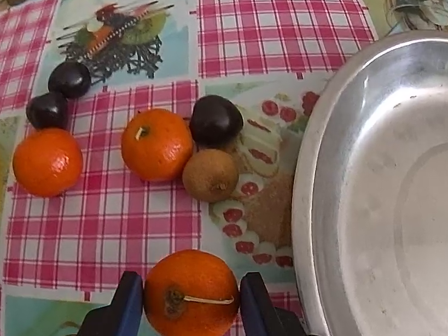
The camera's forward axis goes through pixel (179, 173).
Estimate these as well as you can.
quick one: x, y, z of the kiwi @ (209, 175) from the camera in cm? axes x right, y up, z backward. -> (1.0, 0.8, -15.5)
